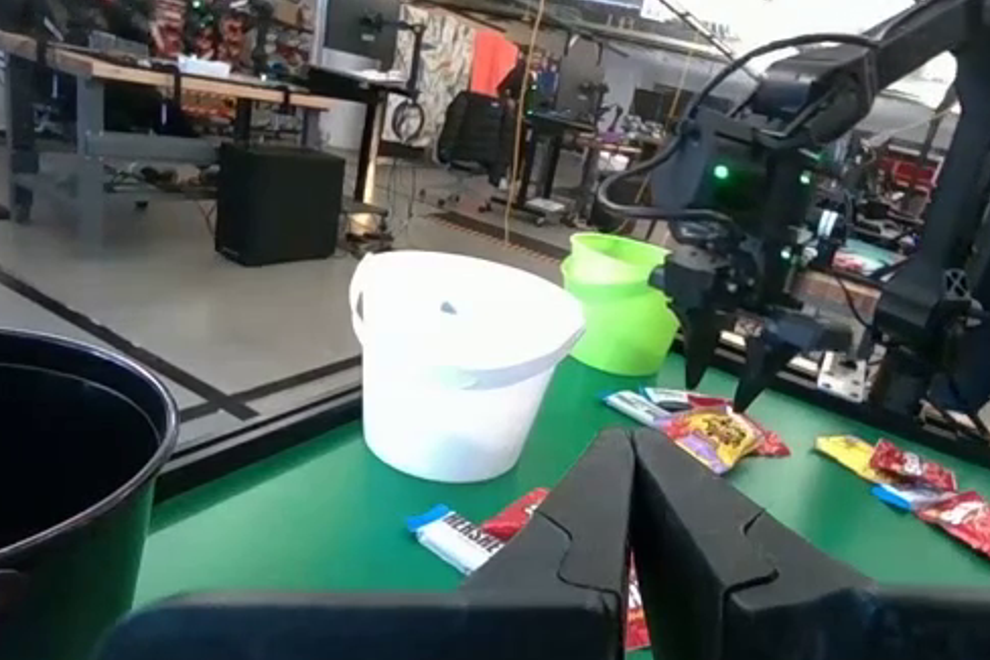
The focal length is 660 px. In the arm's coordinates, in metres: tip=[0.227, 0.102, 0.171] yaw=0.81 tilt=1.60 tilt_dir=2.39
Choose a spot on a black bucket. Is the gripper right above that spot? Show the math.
Black bucket: at (49, 419)
Going straight down, the gripper lands: below the image
Error right in the image ≈ -0.194 m
Error up in the image ≈ 0.126 m
Image right, in the arm's axes = (cos(yaw), sin(yaw)) = (cos(0.81), sin(0.81)) = (0.689, 0.724)
Image up, in the arm's axes = (-sin(yaw), cos(yaw)) = (-0.724, 0.689)
Move = error right * image right + error up * image up = -0.194 * (0.689, 0.724) + 0.126 * (-0.724, 0.689) = (-0.225, -0.054) m
Target = tip + move = (0.227, 0.102) + (-0.225, -0.054) = (0.002, 0.048) m
Distance to move = sqrt((-0.225)^2 + (-0.054)^2) = 0.231 m
Lined up (within 0.02 m)? 0.231 >= 0.02, so no
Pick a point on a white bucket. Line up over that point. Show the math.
White bucket: at (463, 319)
Going straight down, the gripper lands: below the image
Error right in the image ≈ -0.078 m
Error up in the image ≈ 0.390 m
Image right, in the arm's axes = (cos(yaw), sin(yaw)) = (cos(0.81), sin(0.81)) = (0.689, 0.724)
Image up, in the arm's axes = (-sin(yaw), cos(yaw)) = (-0.724, 0.689)
Move = error right * image right + error up * image up = -0.078 * (0.689, 0.724) + 0.390 * (-0.724, 0.689) = (-0.336, 0.212) m
Target = tip + move = (0.227, 0.102) + (-0.336, 0.212) = (-0.109, 0.314) m
Distance to move = sqrt((-0.336)^2 + 0.212^2) = 0.397 m
Lined up to begin with (within 0.02 m)? 0.397 >= 0.02, so no
